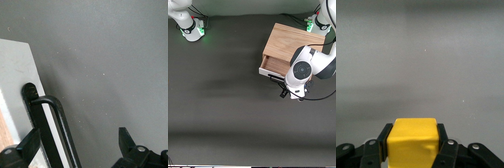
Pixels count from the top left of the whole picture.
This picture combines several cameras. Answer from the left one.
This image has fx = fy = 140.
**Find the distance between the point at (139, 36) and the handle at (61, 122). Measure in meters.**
roughly 0.240 meters

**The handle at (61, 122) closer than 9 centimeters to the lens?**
no

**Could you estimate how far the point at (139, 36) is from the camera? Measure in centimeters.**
It's 28.0 centimeters away.

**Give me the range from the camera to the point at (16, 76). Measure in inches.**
Around 6.5 inches.

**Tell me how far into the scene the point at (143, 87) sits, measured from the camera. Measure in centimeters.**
Looks like 30.1 centimeters.

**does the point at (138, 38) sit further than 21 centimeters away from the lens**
yes

